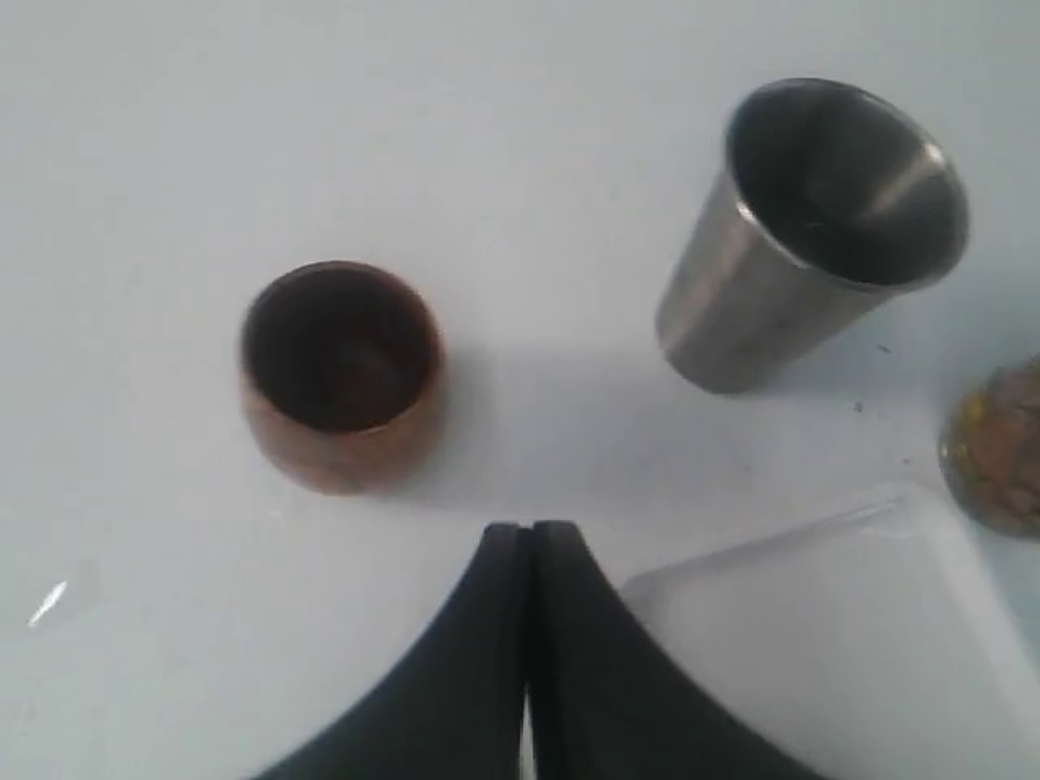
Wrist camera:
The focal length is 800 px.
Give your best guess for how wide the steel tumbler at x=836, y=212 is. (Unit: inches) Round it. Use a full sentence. The estimated width of the steel tumbler at x=836, y=212 is 3 inches.
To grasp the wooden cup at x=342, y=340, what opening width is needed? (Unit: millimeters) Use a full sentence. The wooden cup at x=342, y=340 measures 66 millimeters across.
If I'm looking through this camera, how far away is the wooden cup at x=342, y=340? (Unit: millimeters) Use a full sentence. Relative to the camera, the wooden cup at x=342, y=340 sits at a depth of 335 millimeters.
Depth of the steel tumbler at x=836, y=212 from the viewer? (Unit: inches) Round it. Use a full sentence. The camera is separated from the steel tumbler at x=836, y=212 by 13 inches.
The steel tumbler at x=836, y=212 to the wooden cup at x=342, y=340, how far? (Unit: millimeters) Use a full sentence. From the steel tumbler at x=836, y=212 to the wooden cup at x=342, y=340 it is 211 millimeters.
